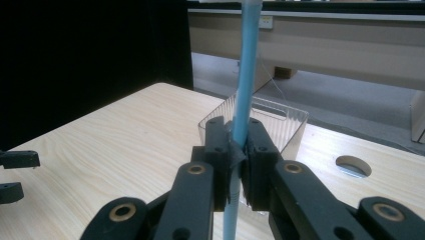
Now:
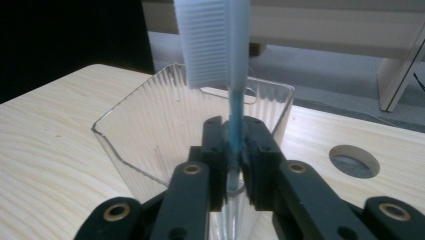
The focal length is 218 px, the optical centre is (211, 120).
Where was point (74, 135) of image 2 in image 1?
[156, 133]
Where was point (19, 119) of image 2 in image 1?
[117, 119]
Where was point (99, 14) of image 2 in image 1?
[154, 38]
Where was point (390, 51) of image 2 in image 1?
[421, 84]
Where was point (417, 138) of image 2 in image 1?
[405, 156]
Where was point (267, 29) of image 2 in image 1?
[299, 56]
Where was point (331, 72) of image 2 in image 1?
[361, 99]
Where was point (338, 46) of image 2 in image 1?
[367, 76]
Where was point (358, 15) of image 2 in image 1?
[388, 49]
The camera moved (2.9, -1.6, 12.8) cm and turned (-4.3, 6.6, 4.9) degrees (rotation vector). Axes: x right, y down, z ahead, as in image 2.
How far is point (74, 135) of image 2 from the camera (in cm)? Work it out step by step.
Same point in image 1: (156, 133)
Lens distortion: small
Corrected for the turn = (156, 133) rotated by (4.3, -6.6, -4.9) degrees = (129, 123)
Shift in x = 129 - 74 = 55 px
Pixels from centre = 129 - 211 = -82 px
Depth = (focal length * move right - pixels from centre * move ahead) / shift = (218 * 2.9 - (-82) * 12.8) / 55 = (632.2 - (-1049.6)) / 55 = 1681.8 / 55 = 30.6 cm
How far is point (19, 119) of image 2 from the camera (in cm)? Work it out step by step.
Same point in image 1: (117, 119)
Lens distortion: small
Corrected for the turn = (117, 119) rotated by (4.3, -6.6, -4.9) degrees = (85, 112)
Shift in x = 85 - 19 = 66 px
Pixels from centre = 85 - 211 = -126 px
Depth = (focal length * move right - pixels from centre * move ahead) / shift = (218 * 2.9 - (-126) * 12.8) / 66 = (632.2 - (-1612.8)) / 66 = 2245 / 66 = 34.0 cm
